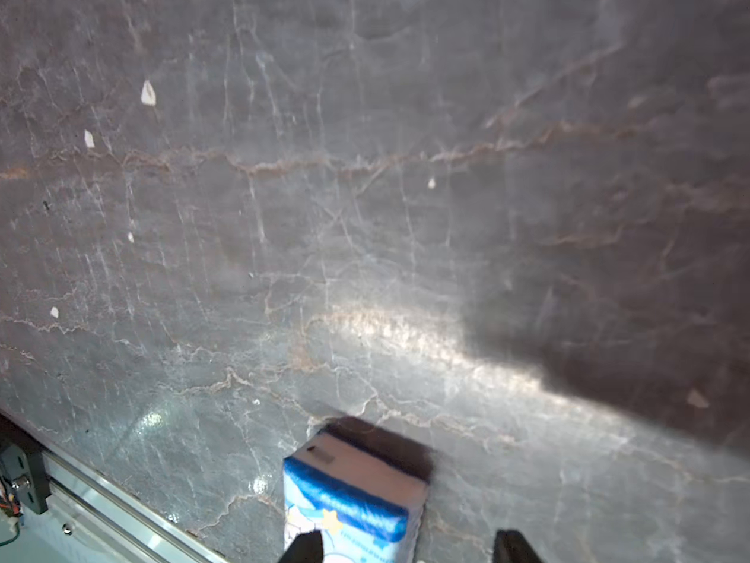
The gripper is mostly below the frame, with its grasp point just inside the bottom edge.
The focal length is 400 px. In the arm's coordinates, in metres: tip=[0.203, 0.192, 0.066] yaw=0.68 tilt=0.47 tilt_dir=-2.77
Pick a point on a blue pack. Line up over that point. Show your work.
Blue pack: at (350, 523)
Going straight down, the gripper lands at: (474, 431)
Offset right in the image ≈ -0.036 m
Offset up in the image ≈ -0.030 m
Image right, in the arm's axes = (cos(yaw), sin(yaw)) = (cos(0.68), sin(0.68)) = (0.778, 0.629)
Image up, in the arm's axes = (-sin(yaw), cos(yaw)) = (-0.629, 0.778)
Move = offset right × image right + offset up × image up = -0.036 × (0.778, 0.629) + (-0.030) × (-0.629, 0.778) = (-0.009, -0.046) m
New position = tip + move = (0.203, 0.192) + (-0.009, -0.046) = (0.194, 0.146) m
Length of the move = √((-0.009)² + (-0.046)²) = 0.047 m
Lined up already (within 0.02 m)? 0.047 ≥ 0.02, so no
